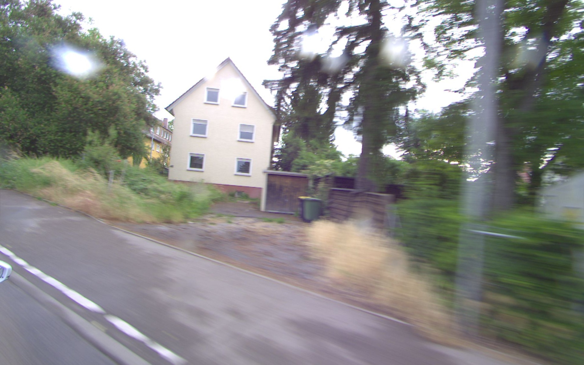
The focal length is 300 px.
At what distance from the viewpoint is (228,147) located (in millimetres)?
24731

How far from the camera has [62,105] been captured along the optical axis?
14.7 m

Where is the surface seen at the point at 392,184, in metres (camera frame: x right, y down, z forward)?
(5.21, -0.29, 15.74)

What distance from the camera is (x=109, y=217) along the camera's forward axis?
784cm

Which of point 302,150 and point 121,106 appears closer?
point 121,106

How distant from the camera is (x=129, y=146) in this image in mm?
17880

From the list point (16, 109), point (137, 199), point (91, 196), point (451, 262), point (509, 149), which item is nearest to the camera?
point (451, 262)

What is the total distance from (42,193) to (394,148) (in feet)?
35.2

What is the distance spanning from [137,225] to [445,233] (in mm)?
7176

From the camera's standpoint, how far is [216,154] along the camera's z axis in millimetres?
24656

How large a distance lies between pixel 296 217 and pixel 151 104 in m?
14.0

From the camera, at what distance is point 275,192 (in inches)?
676

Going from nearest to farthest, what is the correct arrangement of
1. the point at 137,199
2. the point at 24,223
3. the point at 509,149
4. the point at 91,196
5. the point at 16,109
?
the point at 24,223 → the point at 509,149 → the point at 91,196 → the point at 137,199 → the point at 16,109

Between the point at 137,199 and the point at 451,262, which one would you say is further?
the point at 137,199

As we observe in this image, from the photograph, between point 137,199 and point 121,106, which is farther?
point 121,106

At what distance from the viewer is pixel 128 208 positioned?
28.3ft

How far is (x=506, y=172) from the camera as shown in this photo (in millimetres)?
7873

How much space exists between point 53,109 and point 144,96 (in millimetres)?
4892

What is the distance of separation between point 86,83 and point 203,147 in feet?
31.5

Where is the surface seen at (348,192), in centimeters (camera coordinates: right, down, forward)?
(209, 9, 1142)

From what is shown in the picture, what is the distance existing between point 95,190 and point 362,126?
7905mm

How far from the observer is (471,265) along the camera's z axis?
3.43m

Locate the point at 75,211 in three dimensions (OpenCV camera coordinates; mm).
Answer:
(-5813, 525, 8017)
